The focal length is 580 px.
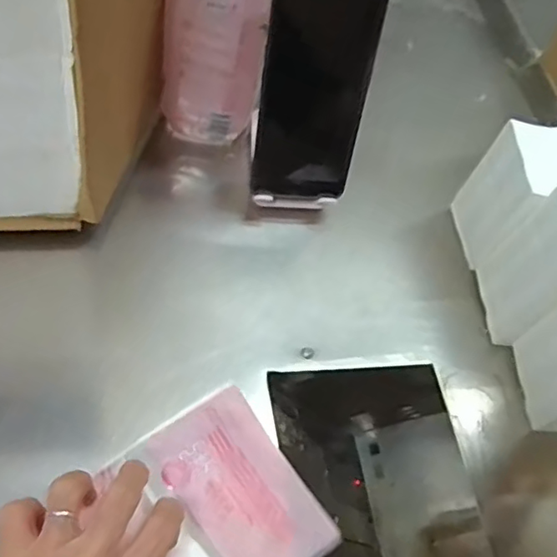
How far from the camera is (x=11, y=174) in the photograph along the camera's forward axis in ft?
1.321

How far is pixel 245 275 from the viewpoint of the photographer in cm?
46.7

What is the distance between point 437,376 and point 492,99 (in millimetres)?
320

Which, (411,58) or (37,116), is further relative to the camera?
(411,58)

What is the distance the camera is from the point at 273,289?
1.510 feet

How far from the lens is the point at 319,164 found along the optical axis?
0.475 metres

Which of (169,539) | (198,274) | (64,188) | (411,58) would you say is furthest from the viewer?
(411,58)

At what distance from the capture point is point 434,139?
0.572m

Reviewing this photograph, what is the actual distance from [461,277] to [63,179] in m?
0.320

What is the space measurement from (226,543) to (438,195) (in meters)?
0.345

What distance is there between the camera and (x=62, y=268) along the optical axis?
49.6cm

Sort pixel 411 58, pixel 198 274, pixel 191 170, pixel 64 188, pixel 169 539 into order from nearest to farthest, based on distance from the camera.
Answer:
pixel 169 539 → pixel 64 188 → pixel 198 274 → pixel 191 170 → pixel 411 58

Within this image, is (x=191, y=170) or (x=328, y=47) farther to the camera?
(x=191, y=170)

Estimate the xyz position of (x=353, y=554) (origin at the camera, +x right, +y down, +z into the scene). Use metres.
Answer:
(0.059, 0.224, 0.461)

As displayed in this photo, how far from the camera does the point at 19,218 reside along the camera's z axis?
0.431 meters

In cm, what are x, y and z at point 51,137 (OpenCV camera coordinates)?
(-15.2, -9.3, 37.8)

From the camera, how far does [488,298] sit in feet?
1.566

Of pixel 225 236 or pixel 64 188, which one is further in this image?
pixel 225 236

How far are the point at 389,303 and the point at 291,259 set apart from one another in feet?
0.273

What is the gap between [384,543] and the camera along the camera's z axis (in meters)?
0.526

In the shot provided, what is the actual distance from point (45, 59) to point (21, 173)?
97mm

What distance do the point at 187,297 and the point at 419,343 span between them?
180 millimetres

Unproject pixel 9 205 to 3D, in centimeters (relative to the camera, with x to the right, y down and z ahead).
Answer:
(-20.9, -5.7, 42.8)
